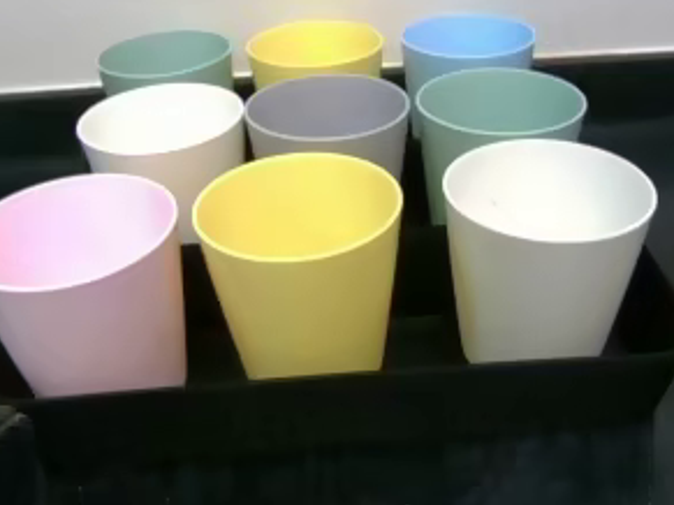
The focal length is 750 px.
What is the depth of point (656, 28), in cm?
48.5
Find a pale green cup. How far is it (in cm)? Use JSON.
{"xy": [485, 107], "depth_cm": 36.6}
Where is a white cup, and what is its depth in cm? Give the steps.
Pixel: (550, 200)
Opposite edges: (546, 140), (560, 357)
Size in the image = sqrt((560 - 546)**2 + (357 - 140)**2) = 217 px
Physical size ~ 8.3 cm
Distance from the camera = focal length * physical size / size in the image = 750 * 8.3 / 217 = 28.7 cm
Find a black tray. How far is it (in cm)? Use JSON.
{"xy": [431, 399], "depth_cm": 26.6}
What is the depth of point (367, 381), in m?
0.257
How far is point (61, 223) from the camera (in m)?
0.283
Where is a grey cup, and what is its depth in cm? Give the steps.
Pixel: (330, 112)
Opposite edges: (246, 107), (406, 130)
Size in the image = sqrt((406 - 246)**2 + (130 - 107)**2) = 162 px
Physical size ~ 7.4 cm
Distance from the camera = focal length * physical size / size in the image = 750 * 7.4 / 162 = 34.3 cm
